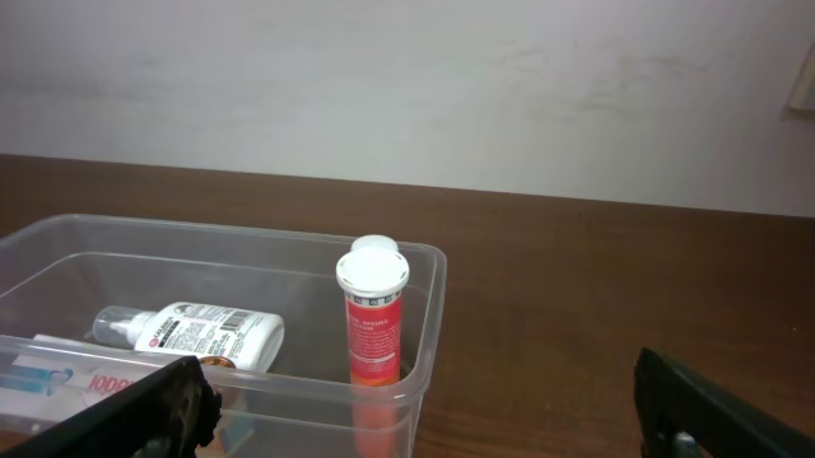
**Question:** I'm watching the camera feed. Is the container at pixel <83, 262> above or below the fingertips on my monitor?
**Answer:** Above.

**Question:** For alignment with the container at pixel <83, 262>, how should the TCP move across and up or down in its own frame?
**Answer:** Left by 10.8 in; down by 3.9 in.

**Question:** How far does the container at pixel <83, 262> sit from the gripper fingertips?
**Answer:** 14.6 in.

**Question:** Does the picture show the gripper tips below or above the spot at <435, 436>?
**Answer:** Above.

